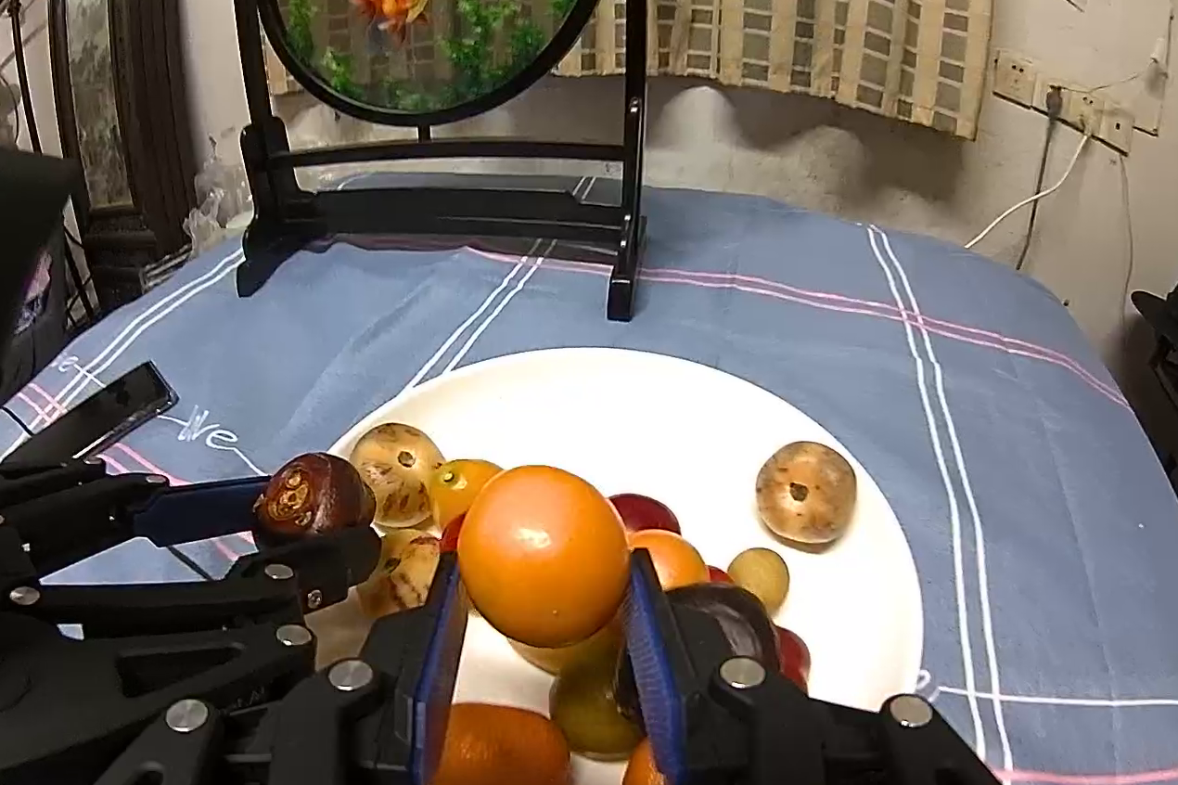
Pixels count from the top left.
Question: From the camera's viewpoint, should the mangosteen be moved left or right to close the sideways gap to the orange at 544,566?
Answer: right

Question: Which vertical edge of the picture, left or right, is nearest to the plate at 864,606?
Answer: right

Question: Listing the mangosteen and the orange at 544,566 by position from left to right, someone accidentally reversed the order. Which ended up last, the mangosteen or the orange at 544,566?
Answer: the mangosteen

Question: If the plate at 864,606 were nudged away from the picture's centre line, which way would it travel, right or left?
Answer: right

